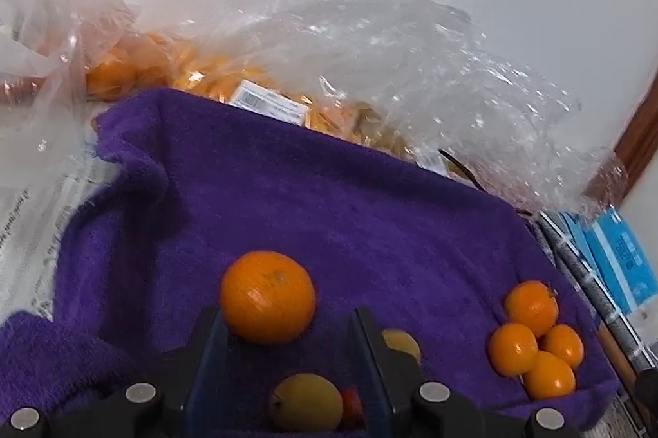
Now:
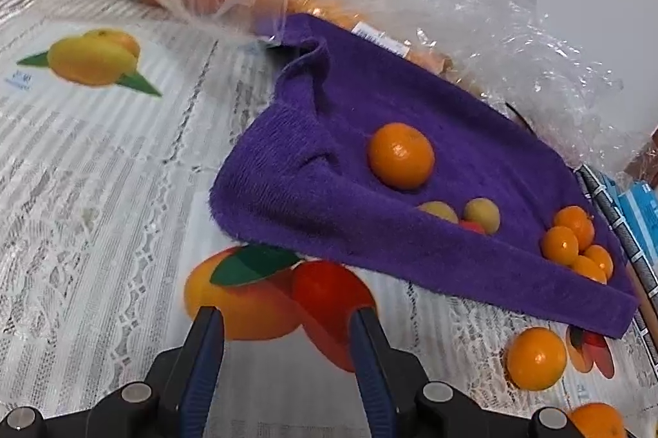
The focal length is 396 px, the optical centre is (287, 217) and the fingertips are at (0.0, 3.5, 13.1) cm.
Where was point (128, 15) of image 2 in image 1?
out of view
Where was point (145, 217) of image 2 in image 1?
out of view
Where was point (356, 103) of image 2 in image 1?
[226, 206]
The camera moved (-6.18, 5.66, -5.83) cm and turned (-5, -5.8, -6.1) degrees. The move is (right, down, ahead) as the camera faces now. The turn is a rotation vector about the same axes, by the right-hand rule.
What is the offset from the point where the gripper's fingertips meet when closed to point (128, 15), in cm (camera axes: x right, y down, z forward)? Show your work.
Same point in image 1: out of view, so can't triangulate
Depth: about 24.9 cm
Right of the camera: about -11.7 cm
Down from the camera: about -15.0 cm
From the fingertips = (right, down, depth) - fingertips = (-11.7, -15.0, 24.9) - (0.0, 3.5, 13.1) = (-11.7, -18.5, 11.8) cm
Is that point where the fingertips would close? no
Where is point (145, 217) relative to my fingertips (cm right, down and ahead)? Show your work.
Same point in image 1: out of view, so can't triangulate
Depth: about 15.1 cm
Right of the camera: about -5.7 cm
Down from the camera: about 0.0 cm
From the fingertips = (right, down, depth) - fingertips = (-5.7, 0.0, 15.1) - (0.0, 3.5, 13.1) = (-5.7, -3.5, 2.0) cm
Is that point where the fingertips would close? no
